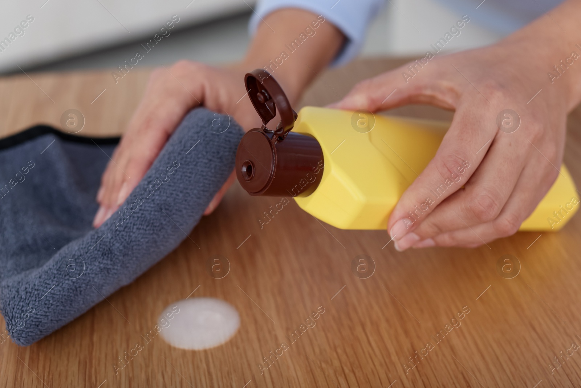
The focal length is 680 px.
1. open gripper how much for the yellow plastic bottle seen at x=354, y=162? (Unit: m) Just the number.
0.055
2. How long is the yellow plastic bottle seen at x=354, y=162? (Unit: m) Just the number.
0.161
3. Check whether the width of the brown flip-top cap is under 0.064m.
yes
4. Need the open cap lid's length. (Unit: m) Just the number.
0.030
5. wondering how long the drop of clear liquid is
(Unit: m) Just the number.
0.040
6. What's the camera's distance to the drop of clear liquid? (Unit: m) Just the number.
0.338
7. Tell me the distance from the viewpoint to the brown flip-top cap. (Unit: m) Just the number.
0.303
